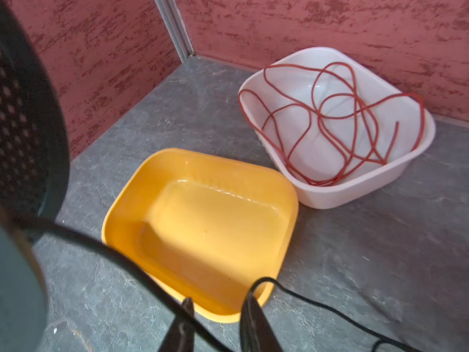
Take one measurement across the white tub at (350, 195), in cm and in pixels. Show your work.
Actual size ≈ 16.9 cm
Edges: (271, 159), (392, 85)
Size in pixels = √((392 - 271)² + (159 - 85)²) = 142 px
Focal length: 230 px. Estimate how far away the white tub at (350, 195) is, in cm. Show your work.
Distance from the camera = focal length · actual size / size in pixels = 230 · 16.9 / 142 = 27.4 cm
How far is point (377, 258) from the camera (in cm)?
24.3
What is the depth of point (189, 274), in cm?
29.9
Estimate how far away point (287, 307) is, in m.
0.246
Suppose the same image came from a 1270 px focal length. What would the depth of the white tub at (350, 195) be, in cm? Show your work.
Distance from the camera = focal length · actual size / size in pixels = 1270 · 16.9 / 142 = 151.1 cm
